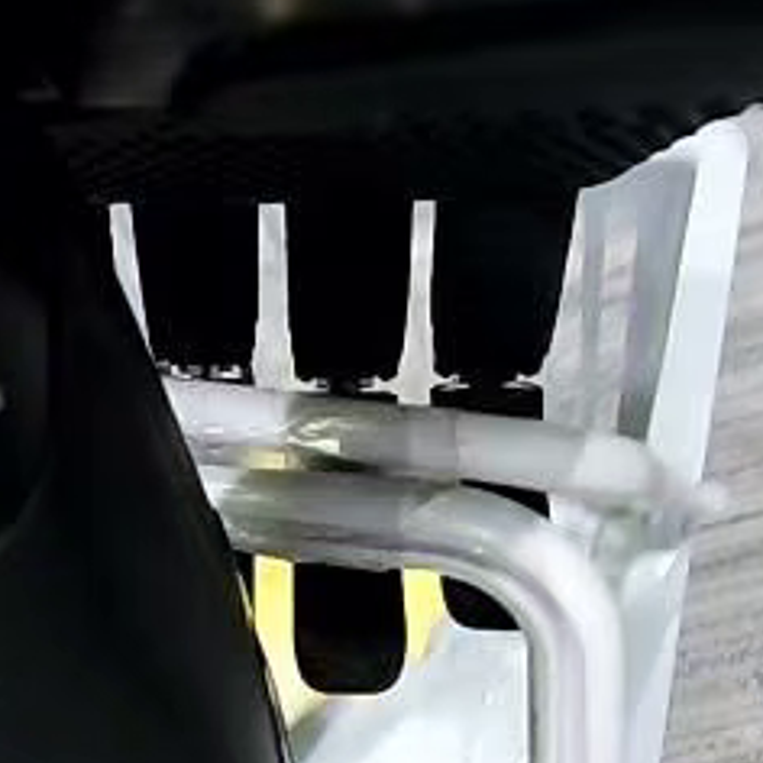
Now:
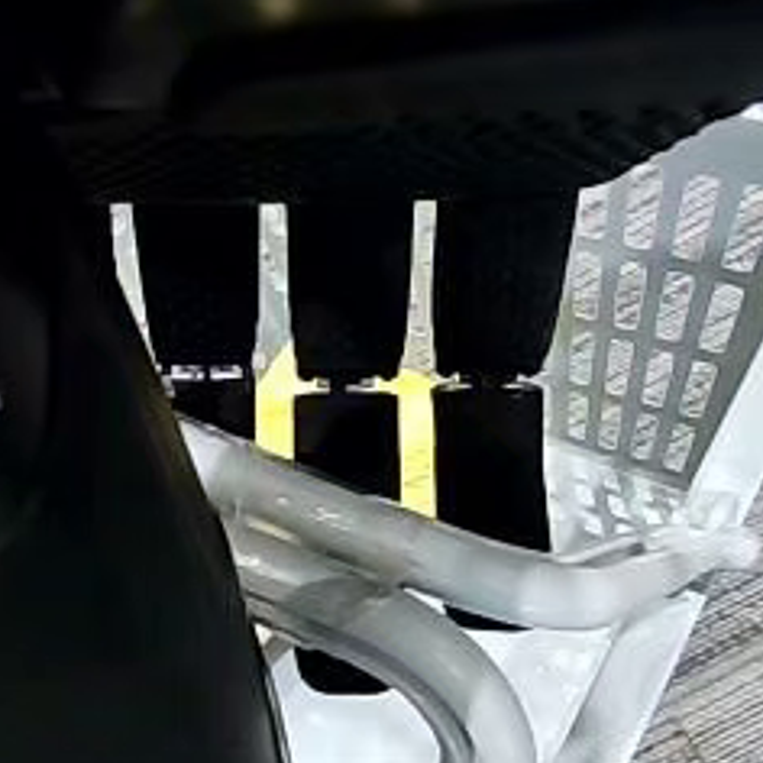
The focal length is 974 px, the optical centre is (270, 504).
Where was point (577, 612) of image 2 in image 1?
moved
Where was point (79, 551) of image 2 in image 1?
on the gripper
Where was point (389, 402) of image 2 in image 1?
moved
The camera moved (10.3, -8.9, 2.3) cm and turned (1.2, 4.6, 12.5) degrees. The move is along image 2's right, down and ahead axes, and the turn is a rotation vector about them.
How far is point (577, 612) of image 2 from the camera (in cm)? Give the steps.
Match in image 1: it moved, so can't triangulate
Depth ≈ 11.2 cm
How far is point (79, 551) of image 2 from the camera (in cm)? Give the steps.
Match in image 1: it moves with the camera, so can't triangulate
Depth ≈ 6.1 cm
